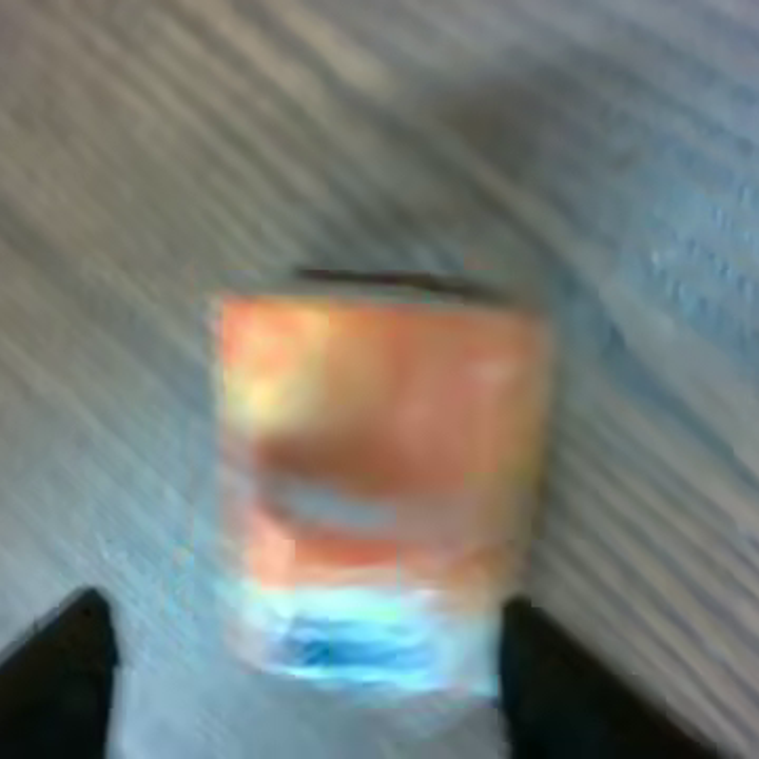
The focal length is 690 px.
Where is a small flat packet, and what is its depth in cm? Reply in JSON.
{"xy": [372, 485], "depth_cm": 12.9}
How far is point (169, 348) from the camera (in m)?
0.15
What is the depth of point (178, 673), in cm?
17.1
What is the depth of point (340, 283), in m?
0.14
